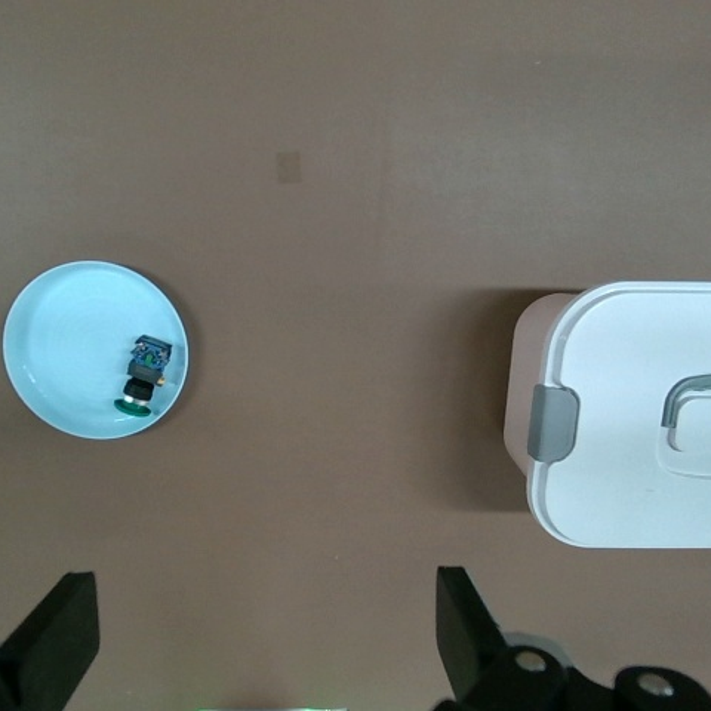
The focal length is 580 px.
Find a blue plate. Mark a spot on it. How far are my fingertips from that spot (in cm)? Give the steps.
Where the fingertips would meet: at (271, 578), depth ≈ 16.4 cm
Blue plate: at (80, 314), depth ≈ 59.2 cm
Forward = object depth - fingertip depth = 59.2 - 16.4 = 42.8 cm
Right of the fingertips ≈ -22.4 cm
Down from the fingertips ≈ -11.1 cm
Total distance = √(forward² + right² + down²) = √(42.8² + (-22.4)² + (-11.1)²) = 49.6 cm
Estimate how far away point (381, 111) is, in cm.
56.0
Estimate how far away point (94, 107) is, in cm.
54.9
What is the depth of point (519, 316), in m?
0.611
